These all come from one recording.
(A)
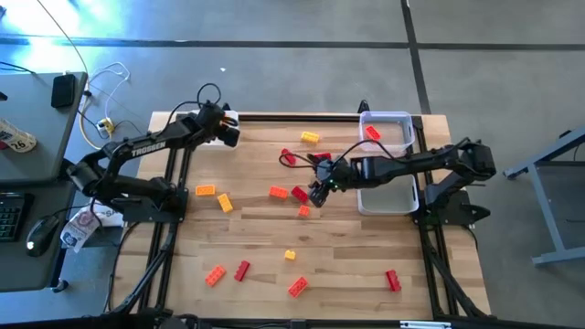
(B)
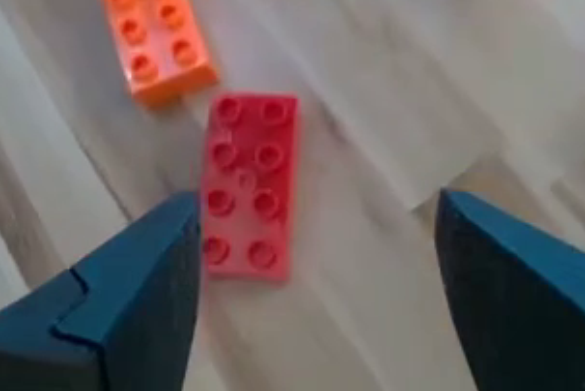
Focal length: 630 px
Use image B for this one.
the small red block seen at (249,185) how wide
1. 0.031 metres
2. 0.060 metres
1. 0.031 metres
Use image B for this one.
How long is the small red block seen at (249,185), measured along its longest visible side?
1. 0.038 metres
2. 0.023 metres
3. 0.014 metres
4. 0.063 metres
4. 0.063 metres
